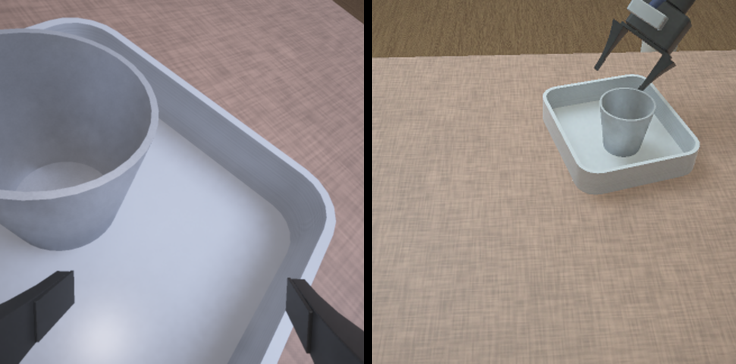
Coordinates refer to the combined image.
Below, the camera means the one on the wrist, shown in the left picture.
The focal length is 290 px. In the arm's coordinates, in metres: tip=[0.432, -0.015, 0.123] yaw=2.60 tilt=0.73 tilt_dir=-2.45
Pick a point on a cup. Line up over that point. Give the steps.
Cup: pixel (30, 130)
Where the gripper would land if it went straight down: (154, 316)
Error right in the picture ≈ -0.084 m
Error up in the picture ≈ 0.083 m
Picture right, in the arm's axes = (cos(yaw), sin(yaw)) = (cos(2.60), sin(2.60)) = (-0.857, 0.516)
Picture up, in the arm's axes = (-sin(yaw), cos(yaw)) = (-0.516, -0.857)
Move = error right × picture right + error up × picture up = -0.084 × (-0.857, 0.516) + 0.083 × (-0.516, -0.857) = (0.029, -0.114) m
Target = tip + move = (0.432, -0.015) + (0.029, -0.114) = (0.461, -0.129) m
Distance to move = √(0.029² + (-0.114)²) = 0.118 m
Lined up already (within 0.02 m)? 0.118 ≥ 0.02, so no
